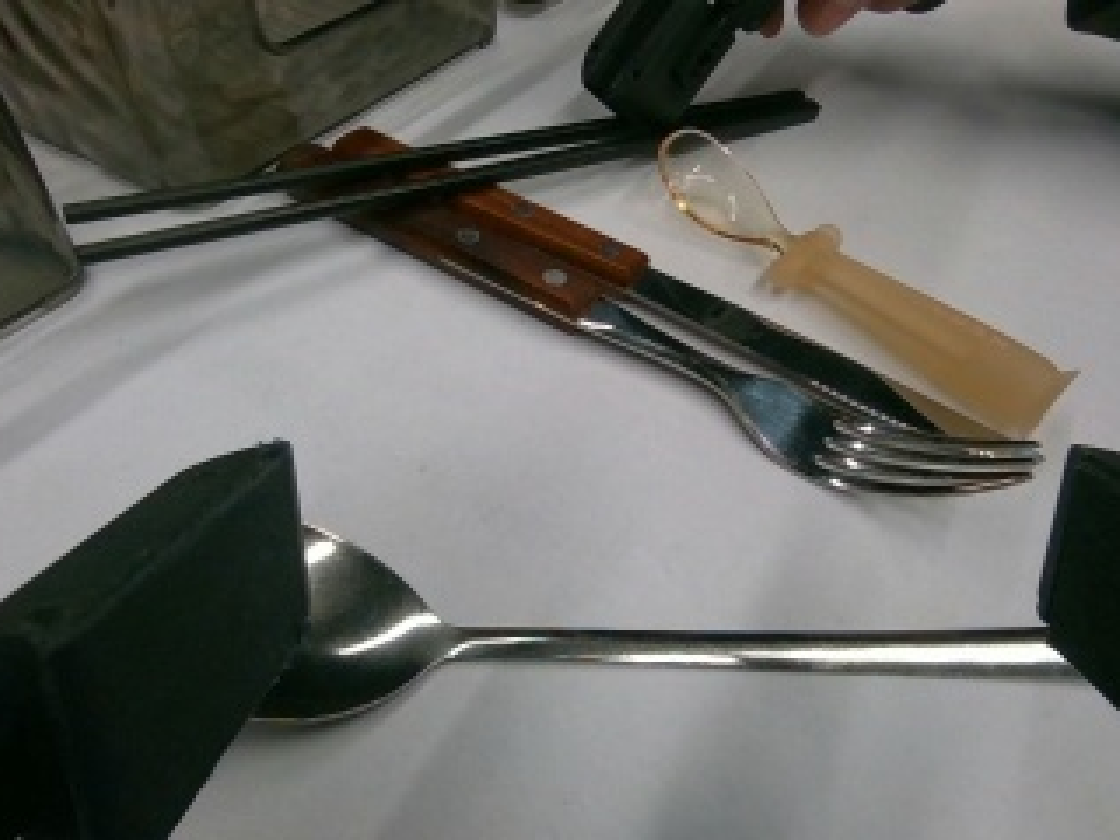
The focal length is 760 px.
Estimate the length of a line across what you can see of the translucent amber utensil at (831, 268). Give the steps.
Actual size: about 12.9 cm
Endpoints: (658, 155), (1044, 408)
Apparent size = sqrt((1044 - 658)^2 + (408 - 155)^2) = 462 px
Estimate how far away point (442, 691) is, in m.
0.132
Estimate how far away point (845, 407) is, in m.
0.181
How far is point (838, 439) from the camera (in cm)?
17.4
